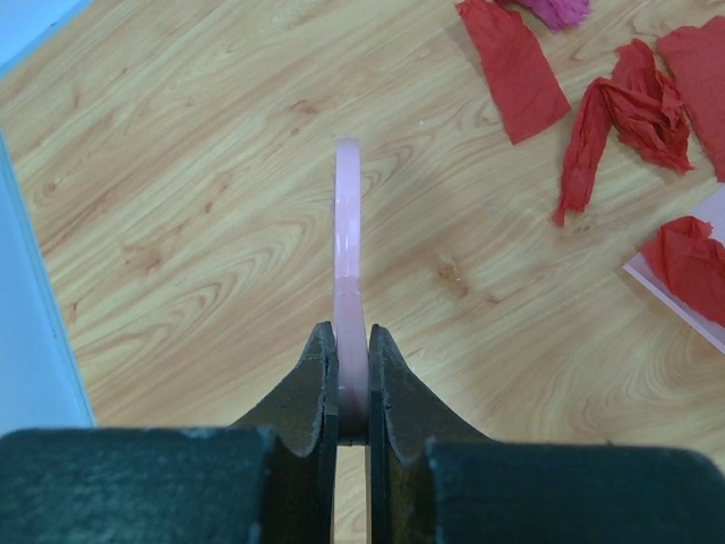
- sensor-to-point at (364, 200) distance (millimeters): 368
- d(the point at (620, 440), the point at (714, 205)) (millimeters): 154
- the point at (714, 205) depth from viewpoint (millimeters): 298
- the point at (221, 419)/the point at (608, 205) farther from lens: point at (221, 419)
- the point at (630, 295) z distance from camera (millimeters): 305
